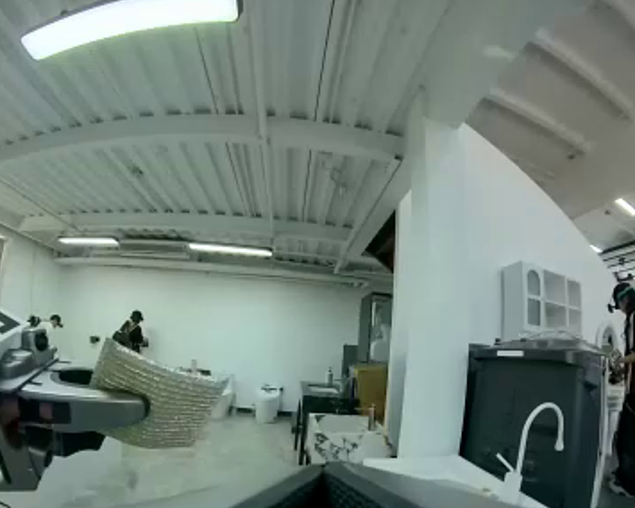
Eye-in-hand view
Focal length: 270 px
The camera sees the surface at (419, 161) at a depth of 1.5 m.
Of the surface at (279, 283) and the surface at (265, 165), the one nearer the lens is the surface at (265, 165).
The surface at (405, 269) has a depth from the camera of 2.1 m.
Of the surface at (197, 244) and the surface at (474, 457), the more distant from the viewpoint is the surface at (197, 244).
